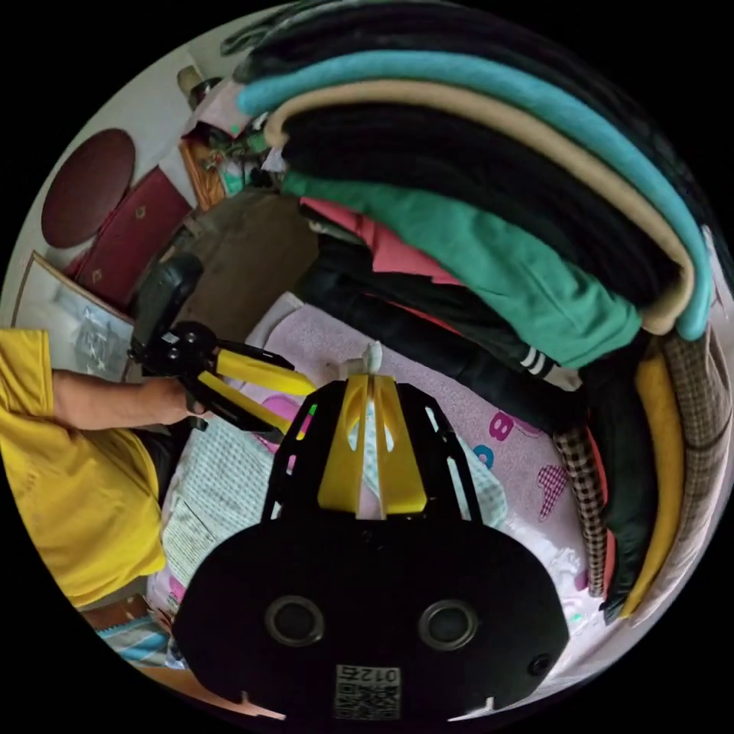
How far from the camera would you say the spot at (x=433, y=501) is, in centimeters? 5.9
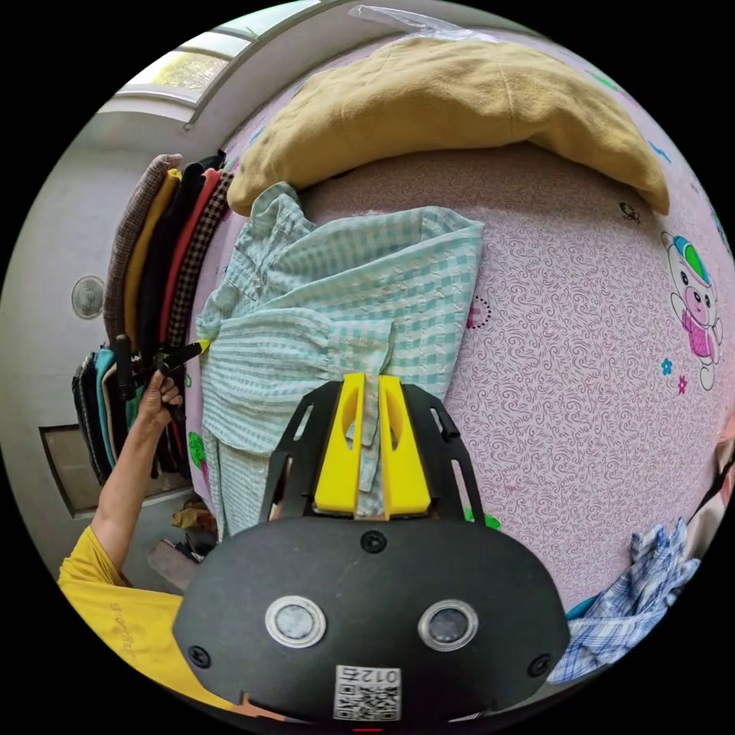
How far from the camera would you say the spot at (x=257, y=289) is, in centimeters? 31.6
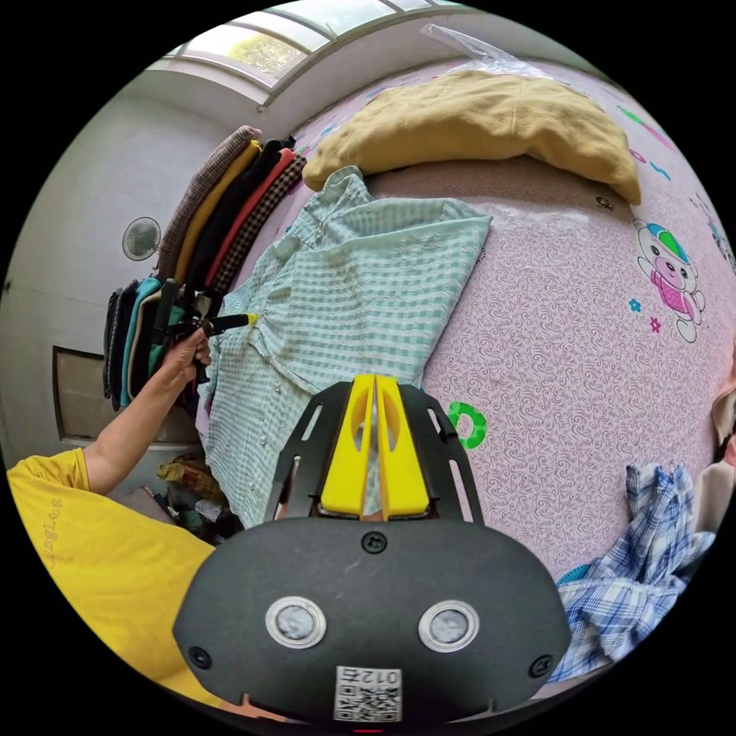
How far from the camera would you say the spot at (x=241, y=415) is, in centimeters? 49.6
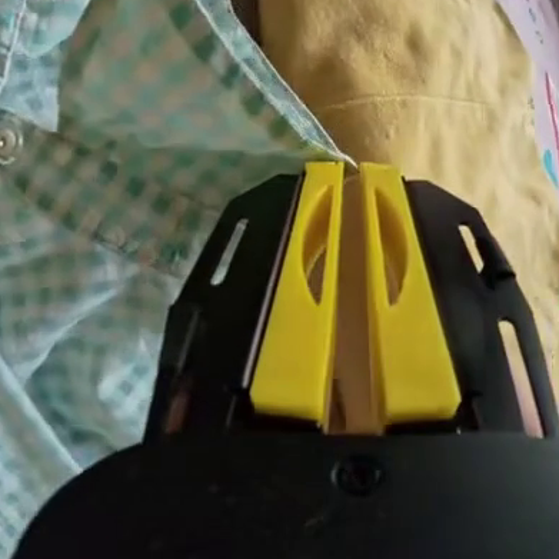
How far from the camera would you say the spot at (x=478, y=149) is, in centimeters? 33.4
